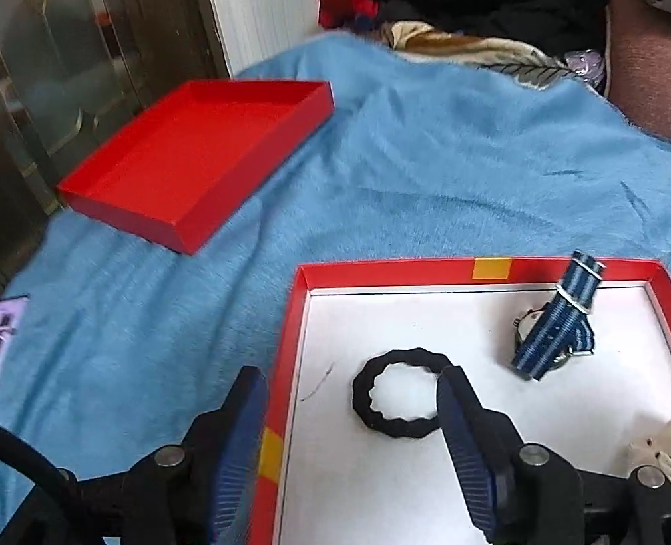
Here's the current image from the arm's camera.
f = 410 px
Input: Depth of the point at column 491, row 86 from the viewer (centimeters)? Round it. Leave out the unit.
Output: 41
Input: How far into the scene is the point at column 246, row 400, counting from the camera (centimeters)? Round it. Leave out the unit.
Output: 10
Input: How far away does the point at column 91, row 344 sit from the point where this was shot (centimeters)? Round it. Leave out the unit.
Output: 26
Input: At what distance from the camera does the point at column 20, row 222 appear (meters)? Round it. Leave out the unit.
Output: 0.58
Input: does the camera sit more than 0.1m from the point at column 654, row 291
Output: yes
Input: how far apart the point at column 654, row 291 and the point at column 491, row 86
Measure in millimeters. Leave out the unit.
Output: 298
